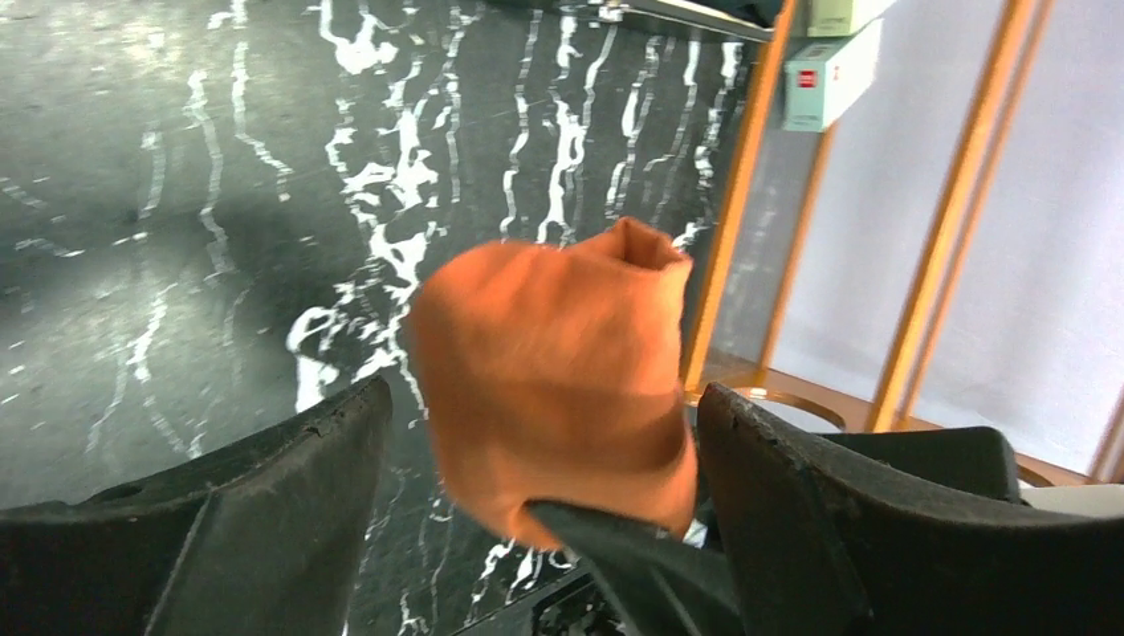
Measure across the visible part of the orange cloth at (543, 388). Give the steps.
True size ≈ 5.8 cm
Edge pixels: (426, 401), (677, 375)
Apparent size = √((677 − 426)² + (401 − 375)²) = 252 px
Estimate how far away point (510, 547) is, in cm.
38.6
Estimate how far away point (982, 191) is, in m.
0.502
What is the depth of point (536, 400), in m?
0.128
